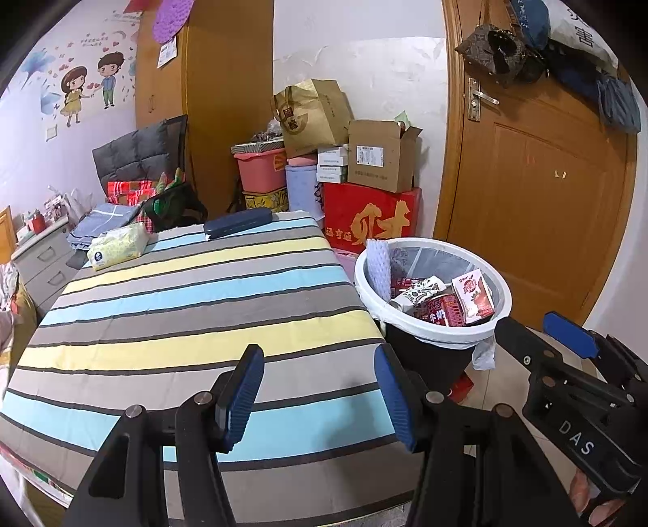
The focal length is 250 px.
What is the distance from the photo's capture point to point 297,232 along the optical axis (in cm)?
46.8

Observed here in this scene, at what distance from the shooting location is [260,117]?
1094mm

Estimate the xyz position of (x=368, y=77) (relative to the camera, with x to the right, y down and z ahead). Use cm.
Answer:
(20.7, -90.7, 79.9)

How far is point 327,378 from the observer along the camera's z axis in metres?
0.210

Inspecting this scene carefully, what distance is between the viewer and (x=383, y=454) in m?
0.149

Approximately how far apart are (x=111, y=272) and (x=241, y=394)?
0.493 m

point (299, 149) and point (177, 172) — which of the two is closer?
point (177, 172)

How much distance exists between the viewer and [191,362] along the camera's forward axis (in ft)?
0.723

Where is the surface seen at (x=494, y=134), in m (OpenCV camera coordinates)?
(0.642, -0.554, 0.628)

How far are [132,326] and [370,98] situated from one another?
1158mm

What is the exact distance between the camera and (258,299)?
30.4cm

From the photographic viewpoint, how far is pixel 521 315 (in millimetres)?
890

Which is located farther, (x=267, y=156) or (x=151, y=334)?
(x=267, y=156)

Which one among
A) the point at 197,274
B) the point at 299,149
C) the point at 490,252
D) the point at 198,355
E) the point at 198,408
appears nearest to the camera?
the point at 198,408

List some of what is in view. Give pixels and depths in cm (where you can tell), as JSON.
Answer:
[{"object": "dark blue case", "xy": [237, 223], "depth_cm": 47.5}, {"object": "striped table", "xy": [182, 307], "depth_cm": 29.0}, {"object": "wooden door", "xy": [534, 194]}, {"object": "pink tub", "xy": [261, 172], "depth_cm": 104.5}, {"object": "tissue pack", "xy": [118, 245], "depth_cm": 37.9}, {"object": "patterned paper cup", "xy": [421, 292], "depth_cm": 34.9}]

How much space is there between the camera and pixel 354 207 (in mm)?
1002

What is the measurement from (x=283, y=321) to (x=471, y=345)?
0.725 ft

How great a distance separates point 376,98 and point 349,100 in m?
0.135
